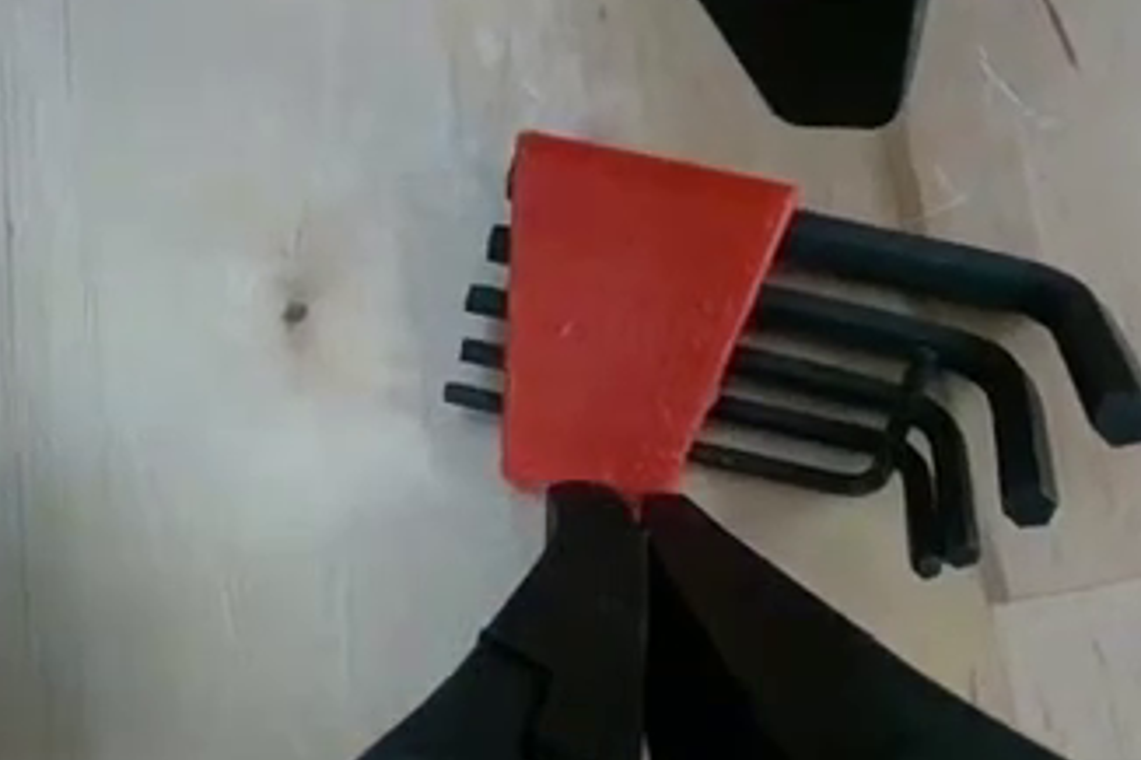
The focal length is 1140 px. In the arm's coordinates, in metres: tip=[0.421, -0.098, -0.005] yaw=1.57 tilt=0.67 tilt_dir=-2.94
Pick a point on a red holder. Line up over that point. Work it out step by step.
Red holder: at (638, 309)
Going straight down, the gripper lands at: (651, 553)
Error right in the image ≈ 0.000 m
Error up in the image ≈ 0.023 m
Image right, in the arm's axes = (cos(yaw), sin(yaw)) = (cos(1.57), sin(1.57)) = (0.001, 1.000)
Image up, in the arm's axes = (-sin(yaw), cos(yaw)) = (-1.000, 0.001)
Move = error right × image right + error up × image up = 0.000 × (0.001, 1.000) + 0.023 × (-1.000, 0.001) = (-0.023, 0.000) m
New position = tip + move = (0.421, -0.098) + (-0.023, 0.000) = (0.398, -0.098) m
Distance to move = √((-0.023)² + 0.000²) = 0.023 m
Lined up before moving (within 0.02 m)? 0.023 ≥ 0.02, so no
